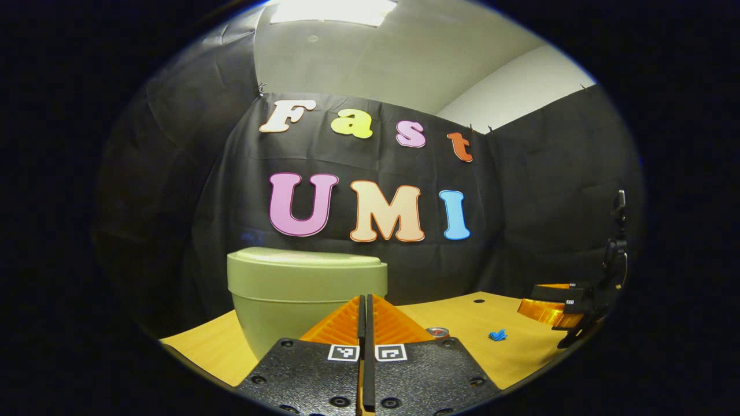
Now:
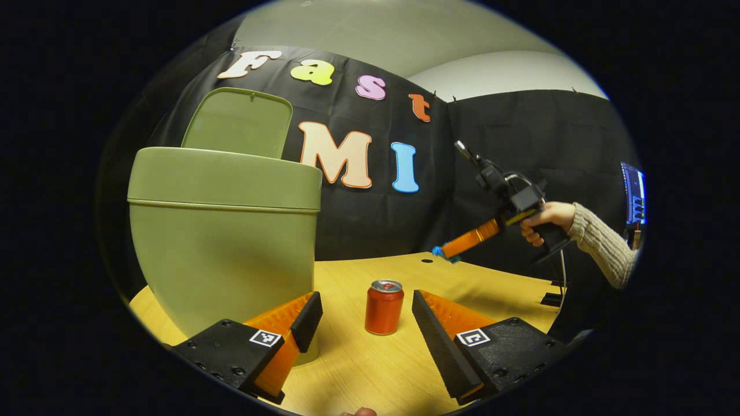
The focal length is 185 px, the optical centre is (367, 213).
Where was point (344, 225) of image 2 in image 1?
[401, 275]
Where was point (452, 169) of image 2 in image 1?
[500, 204]
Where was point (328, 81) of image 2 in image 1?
[369, 133]
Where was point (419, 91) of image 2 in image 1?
[456, 128]
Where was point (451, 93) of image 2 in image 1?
[486, 123]
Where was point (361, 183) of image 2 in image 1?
[414, 237]
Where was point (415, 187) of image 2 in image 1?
[466, 233]
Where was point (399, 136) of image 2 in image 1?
[445, 181]
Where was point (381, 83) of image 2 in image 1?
[419, 127]
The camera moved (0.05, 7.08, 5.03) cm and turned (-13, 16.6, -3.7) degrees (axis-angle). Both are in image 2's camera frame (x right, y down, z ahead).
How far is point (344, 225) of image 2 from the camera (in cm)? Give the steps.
In image 1: (401, 275)
Lens distortion: too large to triangulate
Depth by eye ≈ 73.7 cm
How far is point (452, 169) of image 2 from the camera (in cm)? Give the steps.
In image 1: (500, 204)
Lens distortion: too large to triangulate
Depth by eye ≈ 97.4 cm
